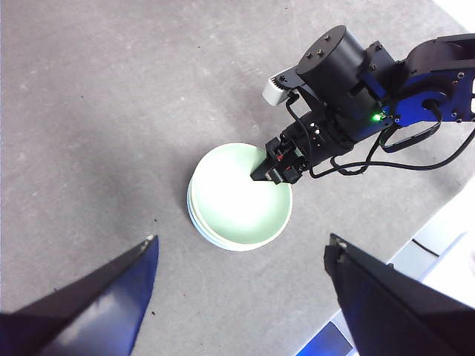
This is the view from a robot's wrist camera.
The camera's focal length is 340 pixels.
Q: Quick check: fingertips to the top green bowl at (239, 196), along the approach axis, how far?
A: 32.7 centimetres
Q: Where does the top green bowl at (239, 196) sit laterally compared with the fingertips?
A: 0.5 centimetres to the left
